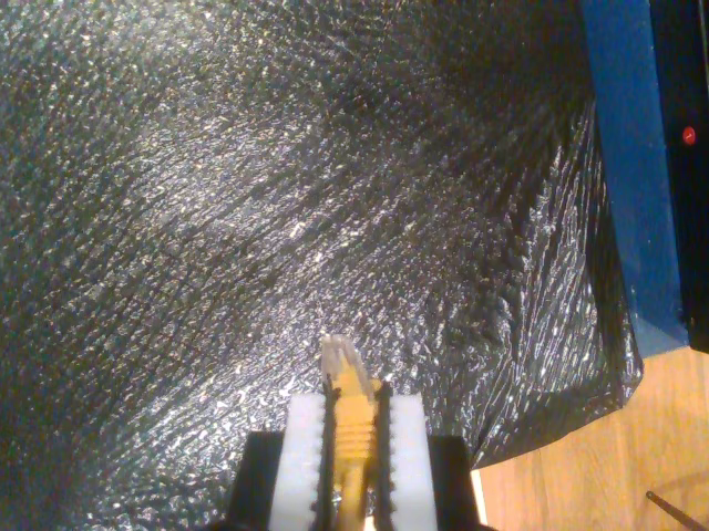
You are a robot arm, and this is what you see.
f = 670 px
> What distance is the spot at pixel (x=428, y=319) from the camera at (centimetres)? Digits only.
37.9
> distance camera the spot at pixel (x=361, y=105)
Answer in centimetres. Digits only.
36.0
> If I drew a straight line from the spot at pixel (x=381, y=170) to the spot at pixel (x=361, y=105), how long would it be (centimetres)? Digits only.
3.6
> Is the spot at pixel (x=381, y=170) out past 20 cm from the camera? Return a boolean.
True
